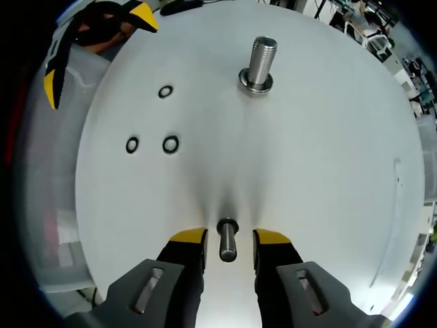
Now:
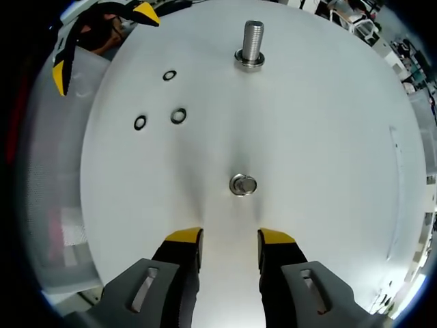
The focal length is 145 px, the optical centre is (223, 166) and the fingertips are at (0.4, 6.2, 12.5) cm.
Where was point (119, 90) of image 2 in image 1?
[115, 101]
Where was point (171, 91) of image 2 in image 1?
[166, 111]
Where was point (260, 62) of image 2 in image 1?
[267, 87]
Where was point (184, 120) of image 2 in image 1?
[177, 149]
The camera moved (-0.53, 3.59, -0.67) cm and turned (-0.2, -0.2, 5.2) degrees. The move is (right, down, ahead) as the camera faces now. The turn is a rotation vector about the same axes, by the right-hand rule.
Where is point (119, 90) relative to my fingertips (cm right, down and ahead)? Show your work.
In image 1: (115, 101)
Lens distortion: too large to triangulate
Depth by eye: about 15.6 cm
Right of the camera: about -15.6 cm
Down from the camera: about -11.5 cm
Offset = (right, down, depth) - fingertips = (-15.6, -11.5, 15.6) - (0.4, 6.2, 12.5) = (-16.0, -17.7, 3.1) cm
Between the fingers? no
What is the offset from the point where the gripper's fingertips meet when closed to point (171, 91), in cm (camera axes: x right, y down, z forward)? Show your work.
In image 1: (166, 111)
Lens distortion: too large to triangulate
Depth by eye: about 14.9 cm
Right of the camera: about -6.2 cm
Down from the camera: about -9.0 cm
Offset = (right, down, depth) - fingertips = (-6.2, -9.0, 14.9) - (0.4, 6.2, 12.5) = (-6.6, -15.2, 2.4) cm
Between the fingers? no
